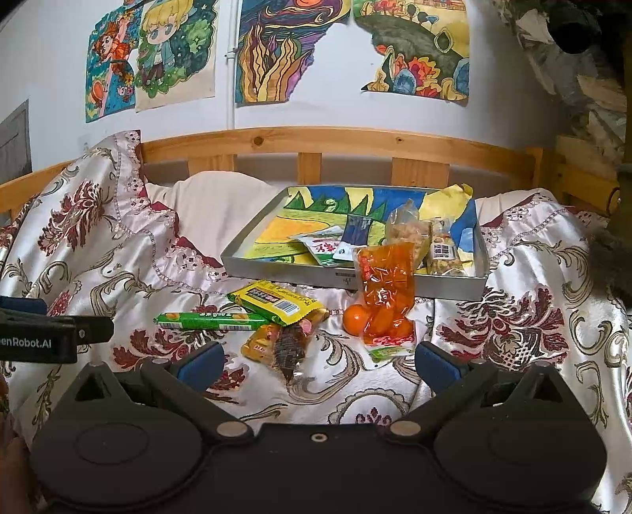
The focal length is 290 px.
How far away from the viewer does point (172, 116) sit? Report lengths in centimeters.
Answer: The camera is 59.7 centimeters from point (172, 116).
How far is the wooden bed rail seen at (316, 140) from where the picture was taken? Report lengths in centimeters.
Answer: 53.3 centimeters or so.
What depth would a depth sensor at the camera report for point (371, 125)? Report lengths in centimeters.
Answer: I'd estimate 56.2 centimeters.
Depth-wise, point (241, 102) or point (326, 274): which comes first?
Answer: Point (326, 274) is closer to the camera.
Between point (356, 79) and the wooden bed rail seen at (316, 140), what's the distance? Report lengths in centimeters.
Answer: approx 17.2 centimeters
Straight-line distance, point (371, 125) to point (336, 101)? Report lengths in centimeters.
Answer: Around 9.1 centimeters, point to point.
